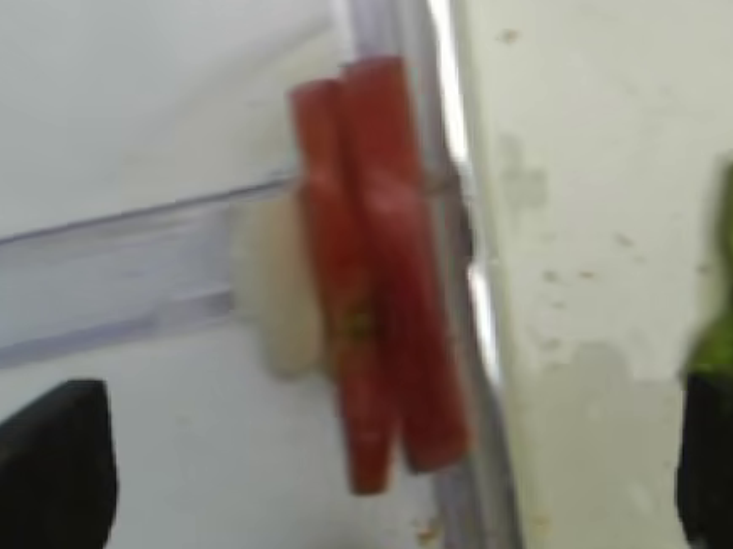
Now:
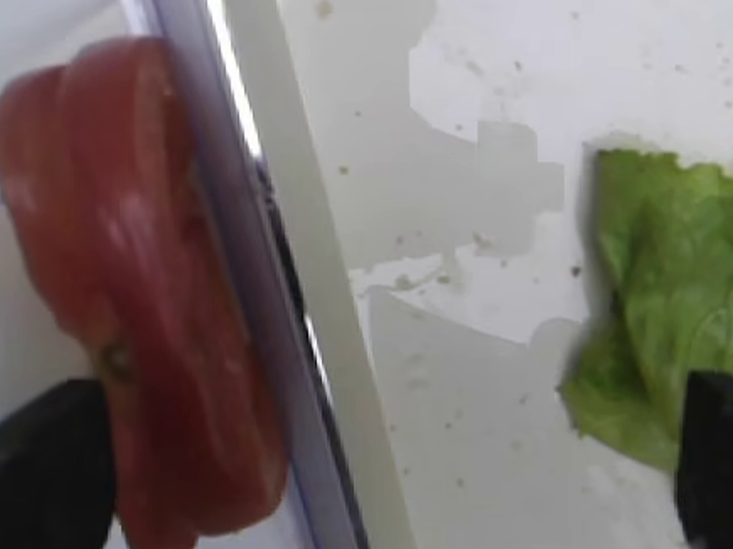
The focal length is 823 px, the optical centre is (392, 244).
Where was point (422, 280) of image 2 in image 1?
[566, 274]
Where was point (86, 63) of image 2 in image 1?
[358, 77]
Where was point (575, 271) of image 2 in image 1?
[700, 270]
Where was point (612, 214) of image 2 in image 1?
out of view
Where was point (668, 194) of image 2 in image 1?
out of view
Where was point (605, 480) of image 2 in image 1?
hidden
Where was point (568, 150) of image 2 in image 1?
[702, 163]
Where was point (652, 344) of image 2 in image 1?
out of view
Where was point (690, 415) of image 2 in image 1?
on the gripper
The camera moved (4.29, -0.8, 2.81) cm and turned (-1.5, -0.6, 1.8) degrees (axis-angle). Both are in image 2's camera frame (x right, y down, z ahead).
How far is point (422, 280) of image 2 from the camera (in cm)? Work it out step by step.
Match in image 1: (566, 274)
Lens distortion: small
With the camera's turn undone = (566, 274) rotated by (1.5, 0.6, -1.8) degrees = (575, 247)
Disparity in x = 575 - 422 = 153 px
Pixels from centre = 575 - 392 = 183 px
Depth = (focal length * move right - pixels from centre * move ahead) / disparity = (823 * 4.29 - 183 * 2.81) / 153 = (3530.67 - 514.23) / 153 = 3016.44 / 153 = 19.7 cm
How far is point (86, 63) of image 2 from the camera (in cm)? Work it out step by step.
Match in image 1: (358, 77)
Lens distortion: small
With the camera's turn undone = (358, 77) rotated by (1.5, 0.6, -1.8) degrees = (361, 56)
Disparity in x = 361 - 86 = 275 px
Pixels from centre = 361 - 392 = -31 px
Depth = (focal length * move right - pixels from centre * move ahead) / disparity = (823 * 4.29 - (-31) * 2.81) / 275 = (3530.67 - (-87.11)) / 275 = 3617.78 / 275 = 13.2 cm
